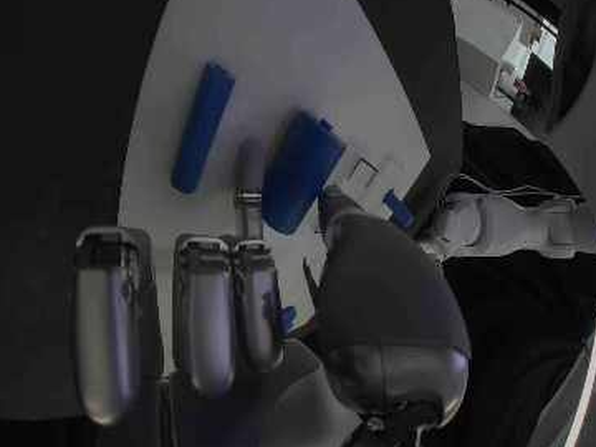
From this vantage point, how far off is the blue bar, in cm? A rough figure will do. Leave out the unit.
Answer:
9
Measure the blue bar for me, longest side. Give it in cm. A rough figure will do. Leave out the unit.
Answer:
5
